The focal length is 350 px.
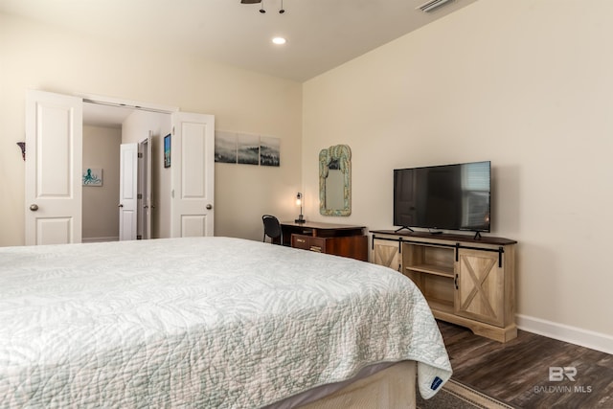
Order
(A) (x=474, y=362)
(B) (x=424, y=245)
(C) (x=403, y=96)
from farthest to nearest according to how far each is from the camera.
(C) (x=403, y=96) > (B) (x=424, y=245) > (A) (x=474, y=362)

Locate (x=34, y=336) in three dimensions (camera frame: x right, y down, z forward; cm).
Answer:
(-58, 28, 75)

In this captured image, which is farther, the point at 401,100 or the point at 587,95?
the point at 401,100

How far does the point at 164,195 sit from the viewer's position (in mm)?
5277

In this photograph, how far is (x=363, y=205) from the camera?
448cm

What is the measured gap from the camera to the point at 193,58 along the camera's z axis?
14.8 feet

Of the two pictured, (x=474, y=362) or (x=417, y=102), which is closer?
(x=474, y=362)

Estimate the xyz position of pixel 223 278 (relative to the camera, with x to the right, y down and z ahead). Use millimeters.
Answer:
(-305, 271, 1287)

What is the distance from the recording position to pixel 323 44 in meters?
4.14

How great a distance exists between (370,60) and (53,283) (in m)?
4.15

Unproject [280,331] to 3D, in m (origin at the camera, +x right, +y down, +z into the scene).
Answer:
(-0.07, 0.36, 0.98)

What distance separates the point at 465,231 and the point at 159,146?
4687mm

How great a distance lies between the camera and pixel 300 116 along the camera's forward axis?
5492 mm

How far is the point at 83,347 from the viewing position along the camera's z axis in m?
0.74

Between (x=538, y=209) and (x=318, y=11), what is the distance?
266cm

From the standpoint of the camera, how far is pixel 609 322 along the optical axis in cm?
249

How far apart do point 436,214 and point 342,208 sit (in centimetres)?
162

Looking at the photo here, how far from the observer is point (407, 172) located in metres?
3.65

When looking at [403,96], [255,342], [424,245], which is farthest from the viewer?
[403,96]

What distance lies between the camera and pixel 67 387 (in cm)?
70

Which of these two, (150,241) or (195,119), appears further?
(195,119)

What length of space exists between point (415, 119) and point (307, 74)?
78.2 inches

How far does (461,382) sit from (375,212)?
8.06 feet
